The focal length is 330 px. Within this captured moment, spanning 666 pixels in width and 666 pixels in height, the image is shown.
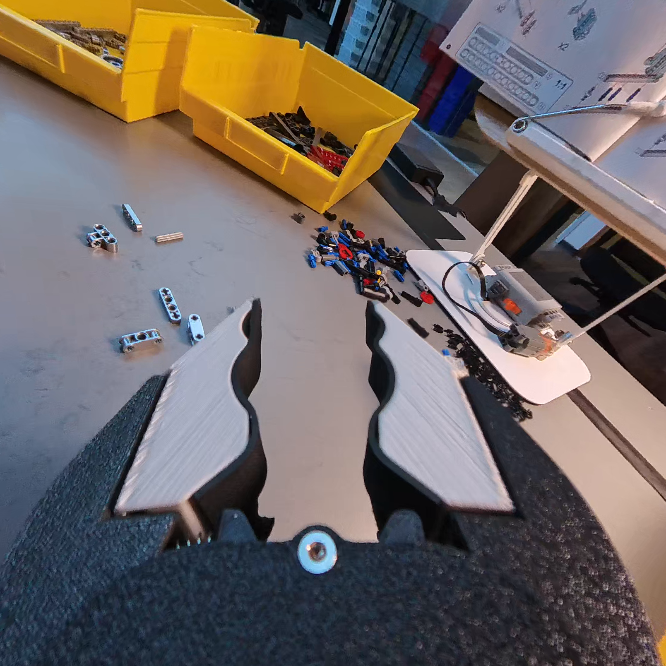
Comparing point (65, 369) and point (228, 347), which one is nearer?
point (228, 347)

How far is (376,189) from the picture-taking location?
1.754 feet

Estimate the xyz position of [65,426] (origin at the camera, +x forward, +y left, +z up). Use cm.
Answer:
(15.6, 13.2, -4.6)

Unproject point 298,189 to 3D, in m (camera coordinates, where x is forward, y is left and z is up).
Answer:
(0.386, 0.043, 0.165)

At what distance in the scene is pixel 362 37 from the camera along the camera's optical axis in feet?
16.19

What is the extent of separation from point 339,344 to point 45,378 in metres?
0.19

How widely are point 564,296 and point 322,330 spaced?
2812 millimetres

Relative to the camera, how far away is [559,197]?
2.21 metres

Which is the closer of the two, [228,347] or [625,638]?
[625,638]

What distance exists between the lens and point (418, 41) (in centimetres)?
449.7

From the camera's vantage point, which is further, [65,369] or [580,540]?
[65,369]

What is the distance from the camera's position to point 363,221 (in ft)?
1.44

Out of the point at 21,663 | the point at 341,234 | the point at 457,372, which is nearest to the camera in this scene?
the point at 21,663

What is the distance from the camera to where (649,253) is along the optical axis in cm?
27.7

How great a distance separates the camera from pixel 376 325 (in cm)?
12.2

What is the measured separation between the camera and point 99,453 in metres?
0.07

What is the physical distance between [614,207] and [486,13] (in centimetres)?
20.4

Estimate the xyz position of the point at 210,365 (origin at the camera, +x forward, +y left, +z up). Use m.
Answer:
(0.095, 0.036, -0.010)

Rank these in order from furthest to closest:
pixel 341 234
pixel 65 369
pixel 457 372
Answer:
pixel 341 234 > pixel 65 369 > pixel 457 372

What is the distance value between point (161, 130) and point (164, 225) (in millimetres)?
187

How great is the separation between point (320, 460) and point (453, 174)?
4042 mm

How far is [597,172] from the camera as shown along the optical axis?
0.898 ft

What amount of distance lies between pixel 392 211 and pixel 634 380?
15.39 inches
